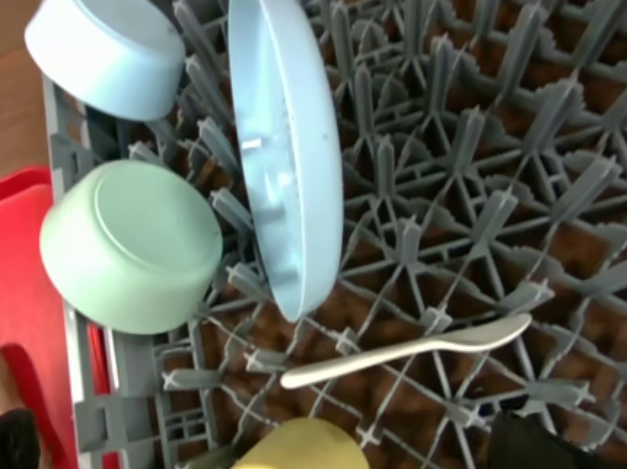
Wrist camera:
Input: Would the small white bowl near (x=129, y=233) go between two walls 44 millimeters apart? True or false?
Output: False
